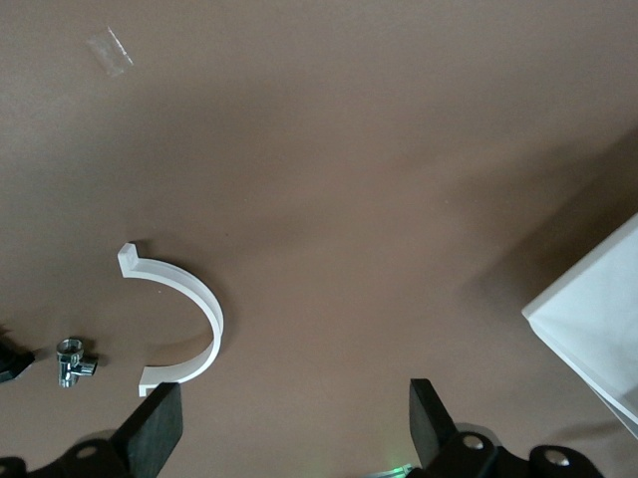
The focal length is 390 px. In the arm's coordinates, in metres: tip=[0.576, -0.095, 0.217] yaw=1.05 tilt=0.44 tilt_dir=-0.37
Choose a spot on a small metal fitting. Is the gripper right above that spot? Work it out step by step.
Small metal fitting: pixel (72, 360)
Spot straight below the gripper: (292, 190)
Error right in the image ~ -0.252 m
Error up in the image ~ -0.179 m
Image right, in the arm's axes = (cos(yaw), sin(yaw)) = (cos(1.05), sin(1.05)) = (0.498, 0.867)
Image up, in the arm's axes = (-sin(yaw), cos(yaw)) = (-0.867, 0.498)
Move = error right * image right + error up * image up = -0.252 * (0.498, 0.867) + (-0.179) * (-0.867, 0.498) = (0.030, -0.308) m
New position = tip + move = (0.576, -0.095) + (0.030, -0.308) = (0.606, -0.403) m
Distance to move = sqrt(0.030**2 + (-0.308)**2) = 0.309 m
Lined up (within 0.02 m)? 0.309 >= 0.02, so no
